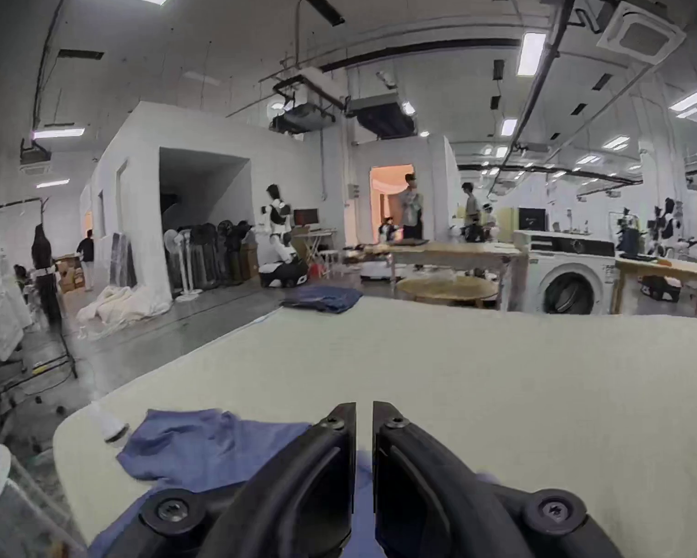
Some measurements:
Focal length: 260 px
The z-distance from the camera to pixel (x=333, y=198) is 6.24m.
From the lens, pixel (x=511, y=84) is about 5.31m away.
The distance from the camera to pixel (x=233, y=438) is 0.33m.
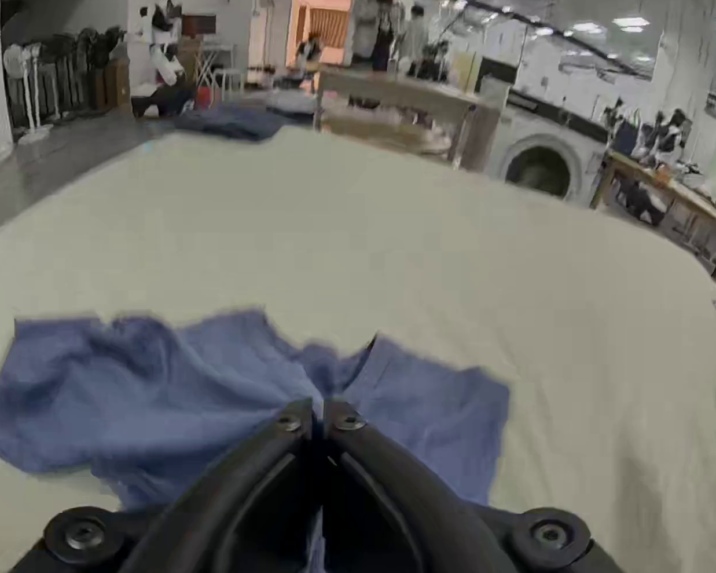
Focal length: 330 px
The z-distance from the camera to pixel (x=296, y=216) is 0.51m.
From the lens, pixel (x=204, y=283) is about 0.36m away.
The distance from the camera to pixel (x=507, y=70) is 5.99m.
